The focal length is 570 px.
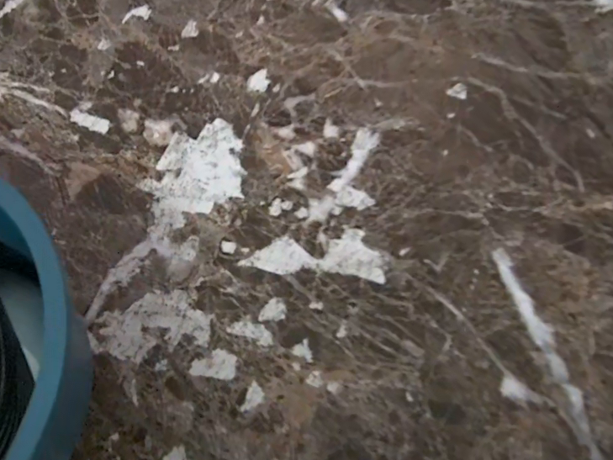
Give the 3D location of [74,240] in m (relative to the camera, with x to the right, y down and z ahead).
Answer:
(-0.085, 0.003, 0.196)

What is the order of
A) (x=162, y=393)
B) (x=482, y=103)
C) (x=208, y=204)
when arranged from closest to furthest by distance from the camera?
(x=162, y=393), (x=208, y=204), (x=482, y=103)

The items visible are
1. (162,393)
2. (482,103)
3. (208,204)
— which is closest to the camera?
(162,393)

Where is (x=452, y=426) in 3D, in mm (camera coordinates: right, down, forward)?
(42, 56, 184)

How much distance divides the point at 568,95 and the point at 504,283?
0.231ft

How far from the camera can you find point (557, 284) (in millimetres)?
203

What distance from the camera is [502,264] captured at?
0.204 m

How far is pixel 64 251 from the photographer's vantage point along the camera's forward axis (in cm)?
19.4

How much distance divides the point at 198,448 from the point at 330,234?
81 mm

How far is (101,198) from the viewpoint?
0.203m

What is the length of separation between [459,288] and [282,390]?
65 millimetres

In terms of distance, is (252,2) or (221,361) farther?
(252,2)

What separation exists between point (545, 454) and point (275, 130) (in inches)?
5.08

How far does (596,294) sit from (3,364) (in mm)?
178

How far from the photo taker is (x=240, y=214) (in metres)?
0.204

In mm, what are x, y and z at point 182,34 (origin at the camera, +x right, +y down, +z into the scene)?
(-52, -75, 232)

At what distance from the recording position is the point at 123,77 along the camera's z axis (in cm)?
22.3

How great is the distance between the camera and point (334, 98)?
0.224 metres

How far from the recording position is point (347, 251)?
20.2cm

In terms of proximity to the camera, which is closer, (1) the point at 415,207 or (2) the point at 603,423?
(2) the point at 603,423

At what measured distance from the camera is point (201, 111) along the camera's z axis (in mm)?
219

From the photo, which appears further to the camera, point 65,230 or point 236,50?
point 236,50
